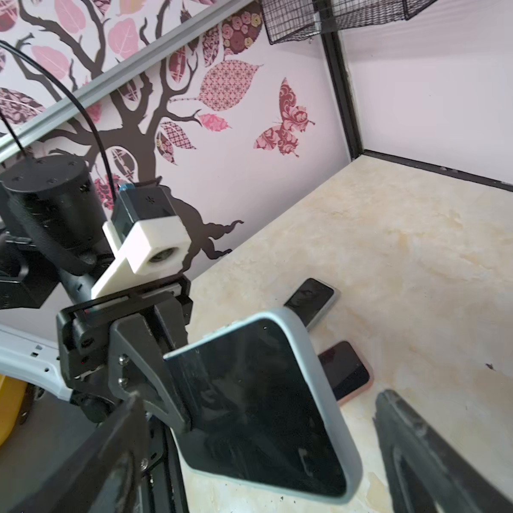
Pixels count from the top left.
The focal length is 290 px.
(1) If the goal is to get the pink-edged phone at 343,372 farther from the photo's vertical midline, should I tap its right or left side?
Solution: left
(2) In standard image coordinates, is the x value of the pink-edged phone at 343,372 greater than half the image width?
Solution: yes
